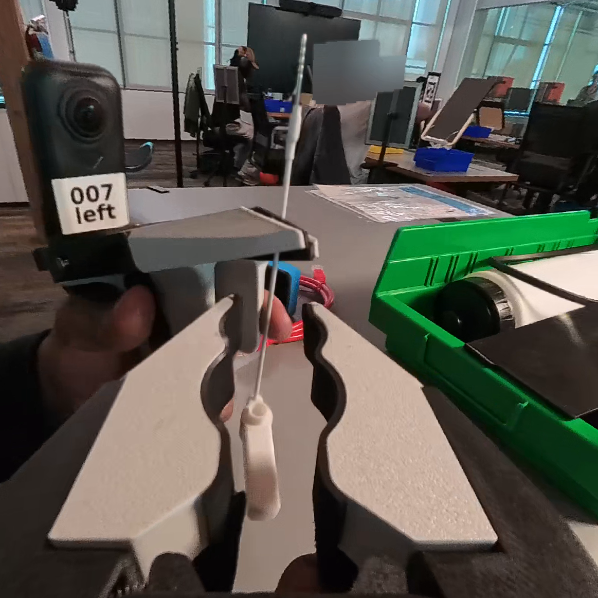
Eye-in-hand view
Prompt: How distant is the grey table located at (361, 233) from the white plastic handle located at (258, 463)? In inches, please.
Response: 21.5 inches.

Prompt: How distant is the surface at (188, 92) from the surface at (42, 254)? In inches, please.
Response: 194.9 inches.

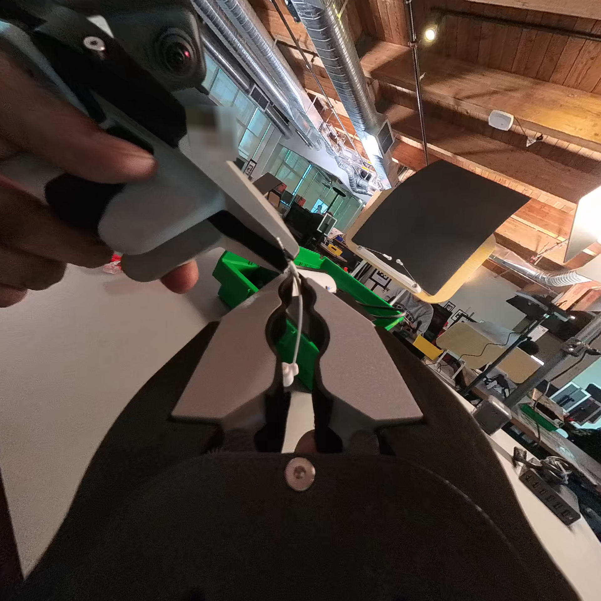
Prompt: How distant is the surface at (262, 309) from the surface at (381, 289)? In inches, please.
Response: 157.5 inches.

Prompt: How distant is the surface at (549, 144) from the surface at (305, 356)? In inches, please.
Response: 194.8 inches.

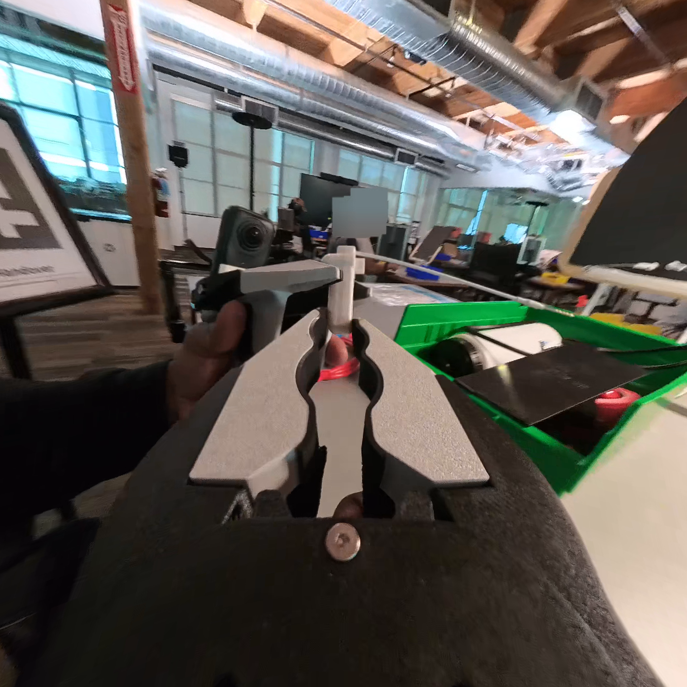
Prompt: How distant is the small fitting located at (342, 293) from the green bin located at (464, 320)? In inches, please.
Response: 12.2 inches.

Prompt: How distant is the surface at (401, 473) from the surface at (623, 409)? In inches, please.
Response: 12.7 inches.

